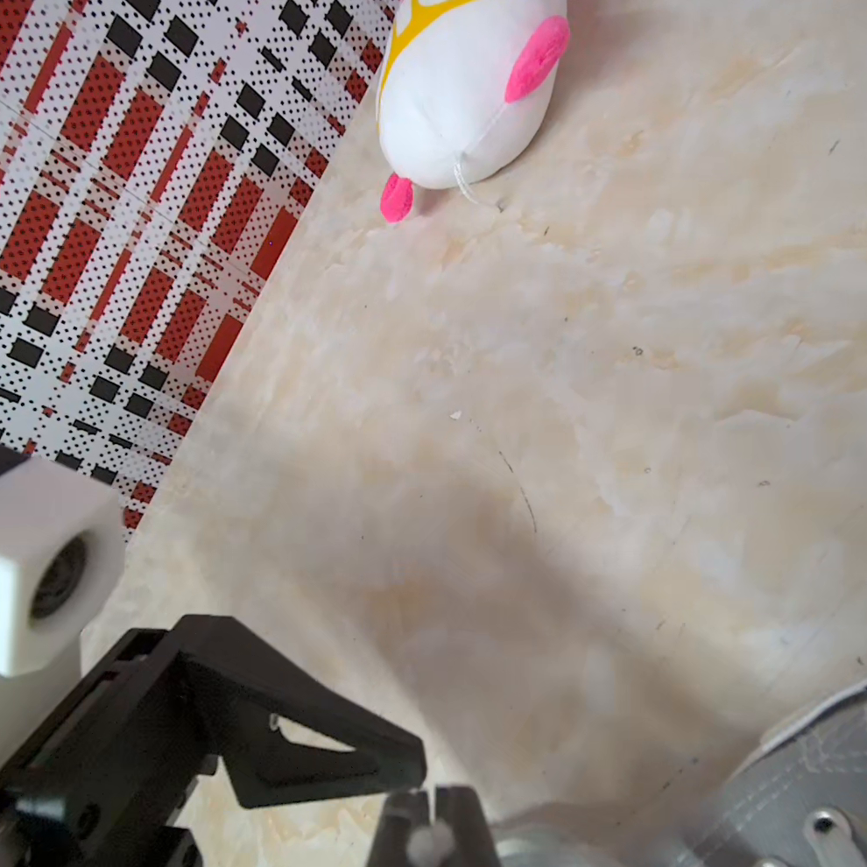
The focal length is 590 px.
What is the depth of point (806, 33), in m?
0.245
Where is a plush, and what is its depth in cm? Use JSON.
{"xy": [475, 52], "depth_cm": 29.2}
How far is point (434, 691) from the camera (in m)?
0.265
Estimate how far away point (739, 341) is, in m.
0.222
